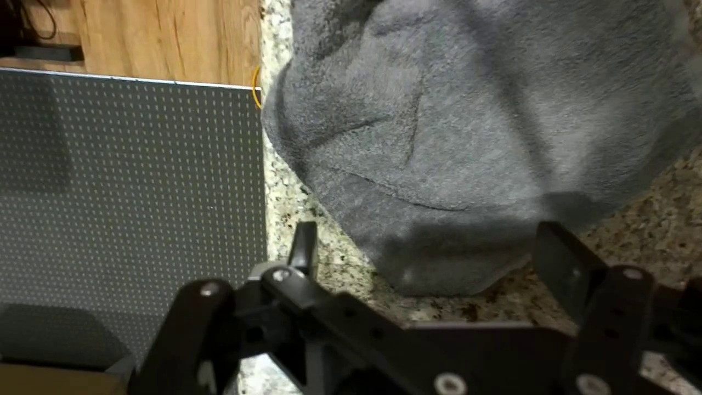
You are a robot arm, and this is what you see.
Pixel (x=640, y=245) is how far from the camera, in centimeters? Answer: 38.5
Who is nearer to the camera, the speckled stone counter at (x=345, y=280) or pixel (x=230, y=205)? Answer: speckled stone counter at (x=345, y=280)
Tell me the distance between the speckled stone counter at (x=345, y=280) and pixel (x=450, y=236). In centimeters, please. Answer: 11.7
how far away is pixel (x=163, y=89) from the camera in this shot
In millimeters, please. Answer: 1240
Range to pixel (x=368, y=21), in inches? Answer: 11.1
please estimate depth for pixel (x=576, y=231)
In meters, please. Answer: 0.378
